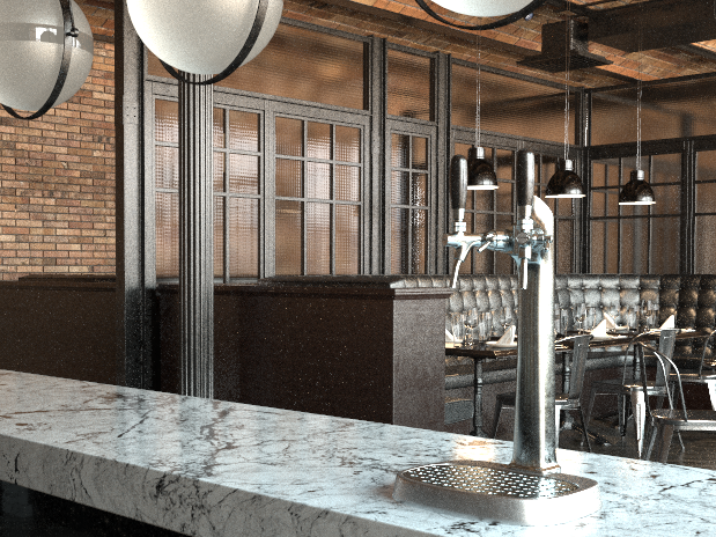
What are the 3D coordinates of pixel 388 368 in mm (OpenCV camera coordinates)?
(151, 509, 5215)

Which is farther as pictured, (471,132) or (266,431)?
(471,132)

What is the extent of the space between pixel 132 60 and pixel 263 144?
121 cm

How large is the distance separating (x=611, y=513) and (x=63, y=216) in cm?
902

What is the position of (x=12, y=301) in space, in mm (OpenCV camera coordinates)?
(-2654, 251, 7717)

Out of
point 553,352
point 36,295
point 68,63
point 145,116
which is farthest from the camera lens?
point 36,295

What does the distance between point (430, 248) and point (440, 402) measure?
3.40 m

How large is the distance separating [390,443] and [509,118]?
25.9 feet

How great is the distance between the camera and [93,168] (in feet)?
33.3

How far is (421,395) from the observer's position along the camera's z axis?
5.36m

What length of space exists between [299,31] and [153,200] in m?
1.88

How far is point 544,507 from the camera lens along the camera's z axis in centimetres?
142

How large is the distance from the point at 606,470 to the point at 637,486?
0.14 meters

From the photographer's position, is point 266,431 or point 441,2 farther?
point 266,431

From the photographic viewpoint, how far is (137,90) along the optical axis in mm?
6512

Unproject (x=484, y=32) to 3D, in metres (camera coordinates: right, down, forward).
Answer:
(1.20, -2.26, 10.05)

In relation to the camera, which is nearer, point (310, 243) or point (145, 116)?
point (145, 116)

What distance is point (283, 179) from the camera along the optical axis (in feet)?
24.6

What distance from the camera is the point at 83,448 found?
6.48 ft

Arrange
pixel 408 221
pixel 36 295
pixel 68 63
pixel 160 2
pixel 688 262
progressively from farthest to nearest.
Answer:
1. pixel 688 262
2. pixel 408 221
3. pixel 36 295
4. pixel 68 63
5. pixel 160 2

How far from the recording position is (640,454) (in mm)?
6949

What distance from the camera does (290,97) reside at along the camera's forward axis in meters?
7.55

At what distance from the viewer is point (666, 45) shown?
9289 millimetres
